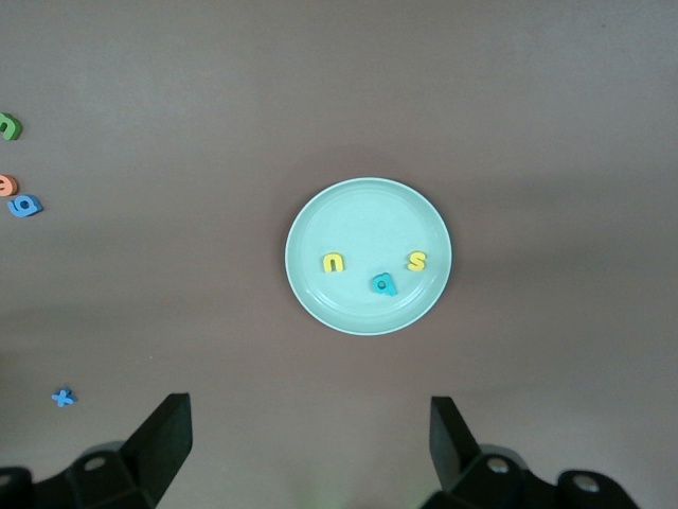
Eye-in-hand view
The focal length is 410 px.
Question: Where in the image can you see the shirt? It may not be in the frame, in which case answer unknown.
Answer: unknown

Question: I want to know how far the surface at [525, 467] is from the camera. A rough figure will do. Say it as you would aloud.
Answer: sixty-one centimetres

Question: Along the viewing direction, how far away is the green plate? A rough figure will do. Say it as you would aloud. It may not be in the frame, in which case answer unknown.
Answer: forty-nine centimetres

